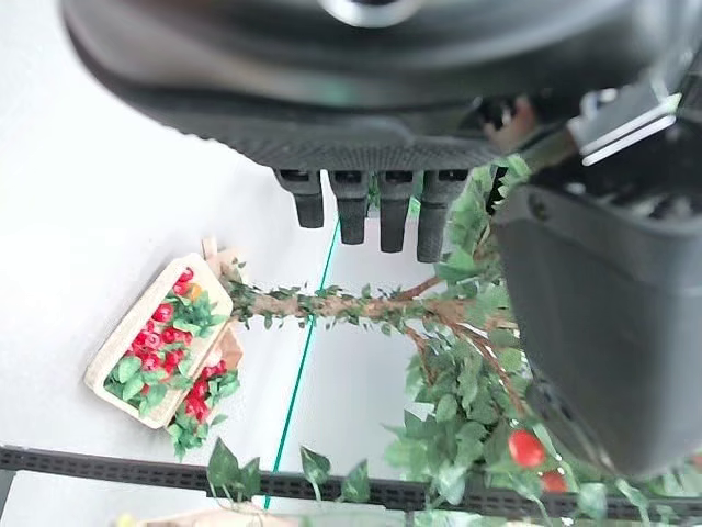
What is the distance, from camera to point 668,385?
0.226 ft

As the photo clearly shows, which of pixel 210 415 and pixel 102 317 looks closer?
pixel 102 317

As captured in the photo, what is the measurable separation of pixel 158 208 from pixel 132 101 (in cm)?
106.2

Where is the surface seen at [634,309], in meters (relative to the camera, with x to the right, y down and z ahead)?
(0.054, 0.007, 0.068)

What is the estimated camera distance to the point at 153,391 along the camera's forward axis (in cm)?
87.9

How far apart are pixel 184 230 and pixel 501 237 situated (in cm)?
117.8

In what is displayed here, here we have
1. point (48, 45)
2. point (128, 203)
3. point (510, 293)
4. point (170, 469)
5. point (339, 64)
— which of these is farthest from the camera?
point (128, 203)

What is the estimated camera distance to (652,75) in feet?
0.173

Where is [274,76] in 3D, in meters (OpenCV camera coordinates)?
(-0.015, -0.031, 0.053)

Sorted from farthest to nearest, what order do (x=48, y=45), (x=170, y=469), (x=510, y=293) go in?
(x=48, y=45) → (x=170, y=469) → (x=510, y=293)

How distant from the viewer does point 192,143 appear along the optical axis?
109.0 centimetres

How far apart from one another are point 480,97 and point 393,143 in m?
0.018

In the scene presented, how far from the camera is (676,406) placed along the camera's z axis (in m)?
0.071

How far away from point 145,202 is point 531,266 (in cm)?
105.6

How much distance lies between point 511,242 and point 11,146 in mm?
840

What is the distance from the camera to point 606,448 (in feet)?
0.278

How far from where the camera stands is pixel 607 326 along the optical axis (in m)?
0.073

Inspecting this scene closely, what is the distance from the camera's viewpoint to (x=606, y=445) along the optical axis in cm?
8.4

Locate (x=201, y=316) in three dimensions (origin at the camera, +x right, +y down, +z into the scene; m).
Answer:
(-0.504, 0.129, 1.014)

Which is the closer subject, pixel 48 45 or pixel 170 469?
pixel 170 469

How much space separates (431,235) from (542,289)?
0.072 metres

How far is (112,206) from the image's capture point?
2.610 feet

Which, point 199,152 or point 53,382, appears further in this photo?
point 199,152
